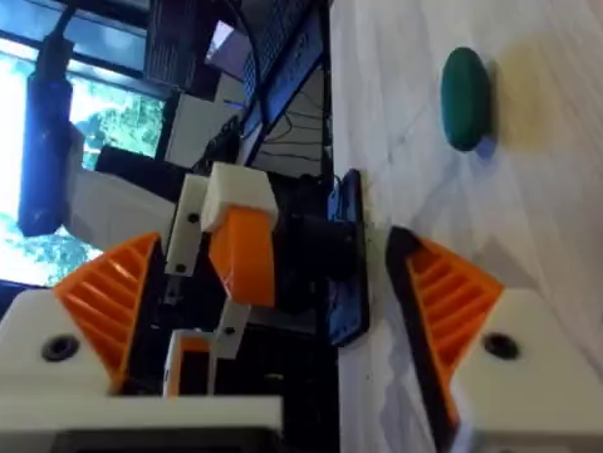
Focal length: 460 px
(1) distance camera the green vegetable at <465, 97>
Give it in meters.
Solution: 0.337 meters, roughly.
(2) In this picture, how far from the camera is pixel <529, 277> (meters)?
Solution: The camera is 0.280 meters from pixel <529, 277>.
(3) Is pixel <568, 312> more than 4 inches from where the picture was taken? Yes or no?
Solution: yes
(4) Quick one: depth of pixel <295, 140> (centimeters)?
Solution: Maybe 281.4 centimeters.
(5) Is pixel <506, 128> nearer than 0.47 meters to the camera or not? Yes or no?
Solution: yes
